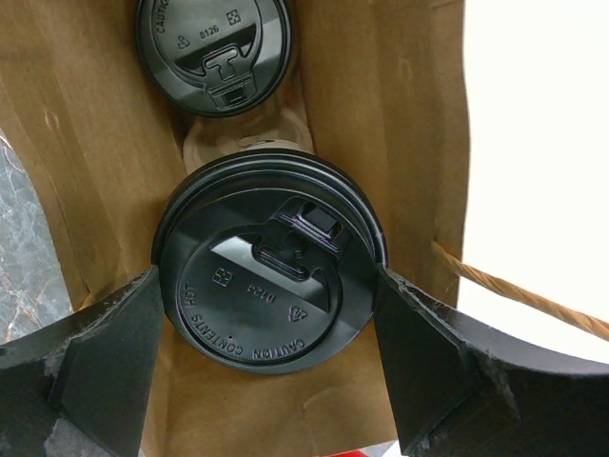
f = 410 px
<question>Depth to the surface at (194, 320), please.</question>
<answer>about 14.8 cm</answer>
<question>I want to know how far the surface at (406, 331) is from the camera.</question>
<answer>about 11.1 cm</answer>
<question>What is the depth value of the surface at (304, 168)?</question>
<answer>about 13.9 cm</answer>
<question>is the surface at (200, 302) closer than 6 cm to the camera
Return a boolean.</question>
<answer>false</answer>
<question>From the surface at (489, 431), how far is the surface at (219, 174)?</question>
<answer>about 10.4 cm</answer>
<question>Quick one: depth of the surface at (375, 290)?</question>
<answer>about 14.7 cm</answer>
